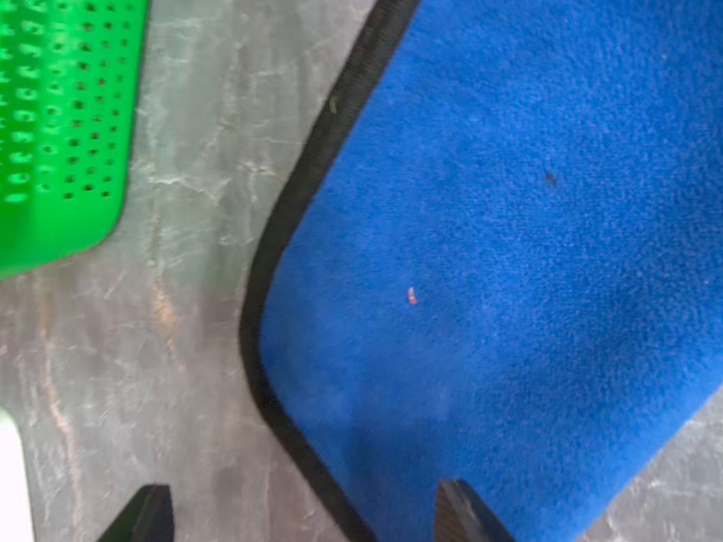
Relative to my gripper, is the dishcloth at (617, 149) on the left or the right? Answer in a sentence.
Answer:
Compared with the jaws, the dishcloth at (617, 149) is off to the right.
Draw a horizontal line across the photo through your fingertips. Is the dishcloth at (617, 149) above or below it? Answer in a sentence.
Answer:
In the photo, the dishcloth at (617, 149) is above the fingertips.
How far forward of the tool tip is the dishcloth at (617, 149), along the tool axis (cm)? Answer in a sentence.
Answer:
Along where the gripper points, the separation between its tips and the dishcloth at (617, 149) is 7.2 centimetres.
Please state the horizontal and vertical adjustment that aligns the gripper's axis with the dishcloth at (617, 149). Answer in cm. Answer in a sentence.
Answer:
In gripper coordinates, pointing the fingers straight at the dishcloth at (617, 149) calls for a shift of 9.3 centimetres right and 4.8 centimetres up.
